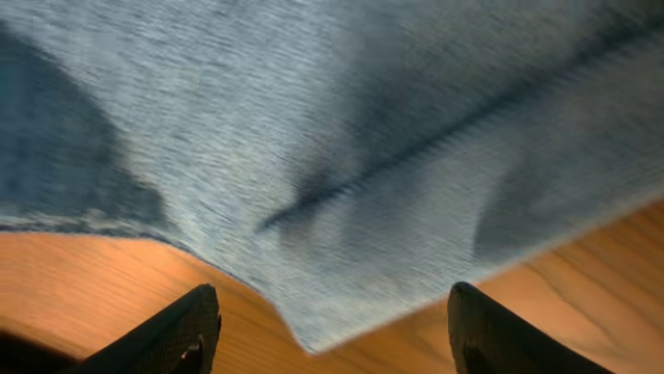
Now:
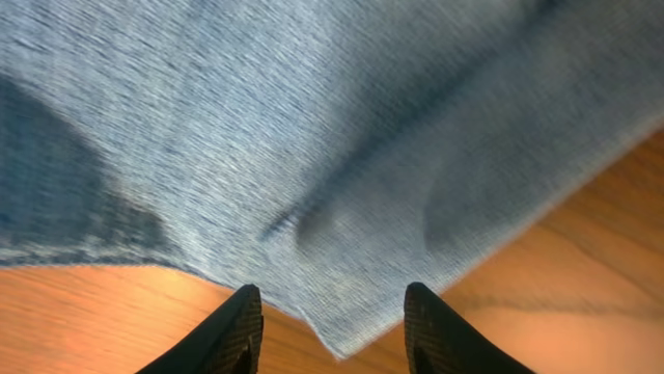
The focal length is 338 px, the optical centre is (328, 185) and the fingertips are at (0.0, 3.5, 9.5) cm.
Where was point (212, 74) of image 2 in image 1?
[229, 73]
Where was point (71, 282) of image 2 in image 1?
[69, 242]
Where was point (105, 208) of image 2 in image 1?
[109, 183]
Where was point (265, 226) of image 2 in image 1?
[260, 221]
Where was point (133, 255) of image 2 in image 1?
[131, 229]
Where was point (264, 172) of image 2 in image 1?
[267, 172]
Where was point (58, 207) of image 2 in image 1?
[66, 179]
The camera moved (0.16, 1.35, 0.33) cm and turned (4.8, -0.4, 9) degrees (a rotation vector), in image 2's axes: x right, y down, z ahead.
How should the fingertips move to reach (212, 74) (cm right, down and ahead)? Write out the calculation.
Same point in image 1: (229, 73)
Lens distortion: small
Corrected for the turn = (229, 73) rotated by (-4.8, 0.4, -9) degrees = (220, 120)
Shift in y = 120 − 74 = 46 px
Pixels from centre = 120 − 185 = -65 px
Depth = (focal length × move down − pixels from centre × move ahead) / shift = (338 × 1.35 − (-65) × 0.33) / 46 = (456.3 − (-21.45)) / 46 = 477.75 / 46 = 10.4 cm
Right of the camera = (x − centre x) × depth / focal length = (212 − 328) × 10.4 / 338 = -3.6 cm
Down from the camera = (y − centre y) × depth / focal length = (74 − 185) × 10.4 / 338 = -3.4 cm
From the fingertips = (right, down, depth) − fingertips = (-3.6, -3.4, 10.4) − (0.0, 3.5, 9.5) = (-3.6, -6.9, 0.9) cm
Between the fingers? no
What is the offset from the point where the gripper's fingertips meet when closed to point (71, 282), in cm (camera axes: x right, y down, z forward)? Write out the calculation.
Same point in image 1: (69, 242)
Lens distortion: small
Corrected for the turn = (69, 242) rotated by (-4.8, 0.4, -9) degrees = (81, 312)
Shift in y = 312 − 282 = 30 px
Pixels from centre = 312 − 185 = 127 px
Depth = (focal length × move down − pixels from centre × move ahead) / shift = (338 × 1.35 − 127 × 0.33) / 30 = (456.3 − 41.91) / 30 = 414.39 / 30 = 13.8 cm
Right of the camera ≈ -10.7 cm
Down from the camera ≈ 4.0 cm
From the fingertips = (right, down, depth) − fingertips = (-10.7, 4.0, 13.8) − (0.0, 3.5, 9.5) = (-10.7, 0.5, 4.3) cm
Between the fingers? no
